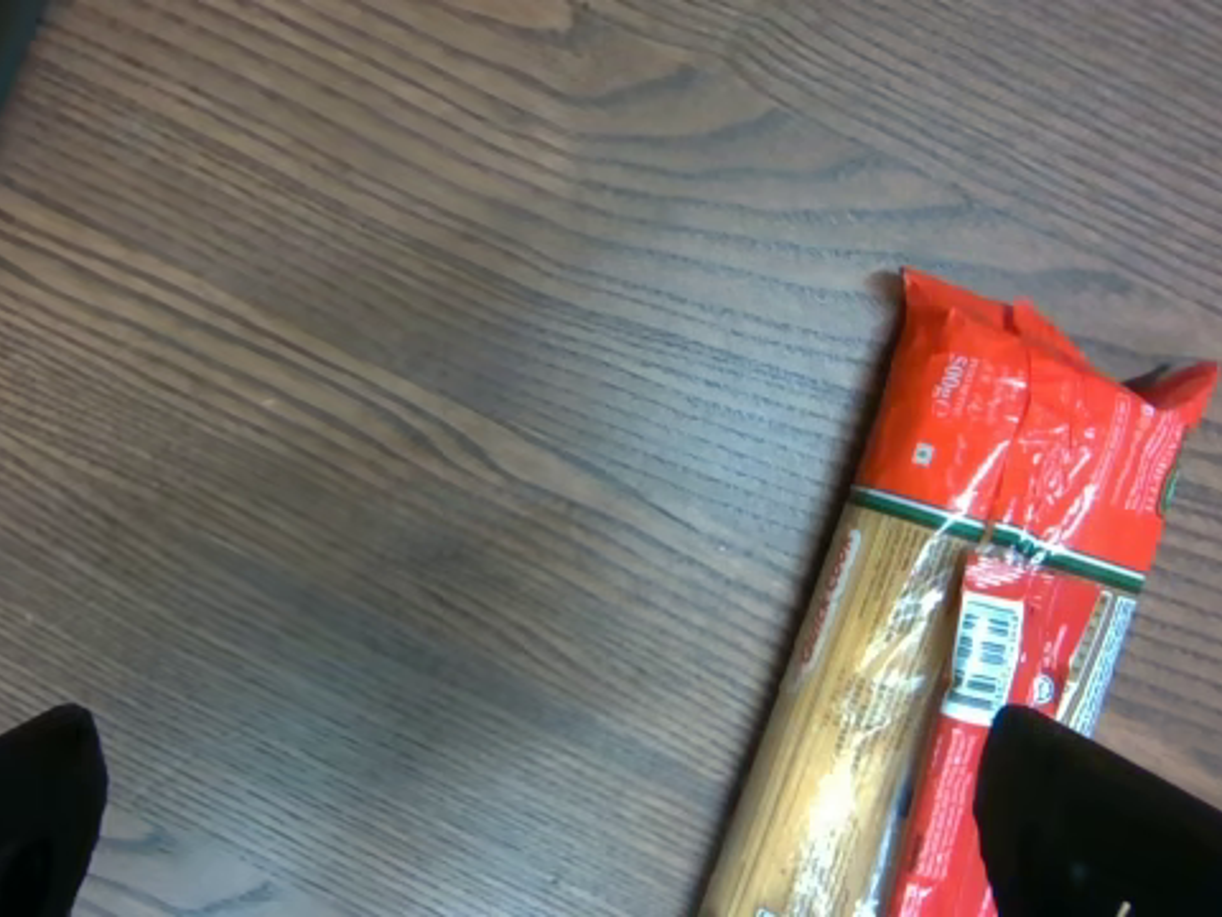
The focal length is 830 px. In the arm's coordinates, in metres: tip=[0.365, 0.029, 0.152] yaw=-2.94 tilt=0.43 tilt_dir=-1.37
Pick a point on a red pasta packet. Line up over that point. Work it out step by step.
Red pasta packet: at (1070, 475)
Spot straight below the gripper: (524, 559)
Gap right in the image ≈ 0.142 m
Gap up in the image ≈ 0.029 m
Image right, in the arm's axes = (cos(yaw), sin(yaw)) = (cos(-2.94), sin(-2.94)) = (-0.980, -0.200)
Image up, in the arm's axes = (-sin(yaw), cos(yaw)) = (0.200, -0.980)
Move = gap right × image right + gap up × image up = 0.142 × (-0.980, -0.200) + 0.029 × (0.200, -0.980) = (-0.133, -0.057) m
New position = tip + move = (0.365, 0.029) + (-0.133, -0.057) = (0.232, -0.028) m
Distance to move = √((-0.133)² + (-0.057)²) = 0.145 m
Lined up before the move (within 0.02 m)? 0.145 ≥ 0.02, so no
